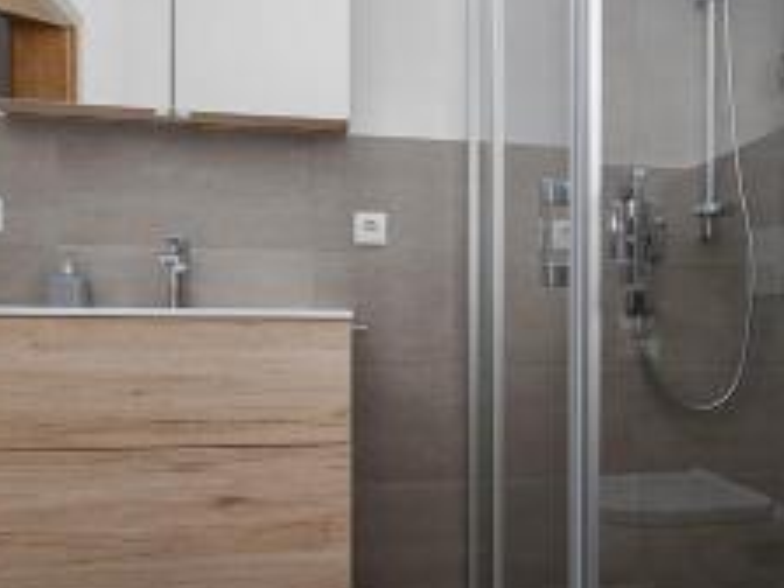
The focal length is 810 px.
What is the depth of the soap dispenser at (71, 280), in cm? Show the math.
Edge pixels: (69, 257), (69, 308)
Physical size ~ 11.8 cm
Size in the image = 308 - 257 = 51 px
Depth = focal length * physical size / size in the image = 810 * 11.8 / 51 = 187.4 cm
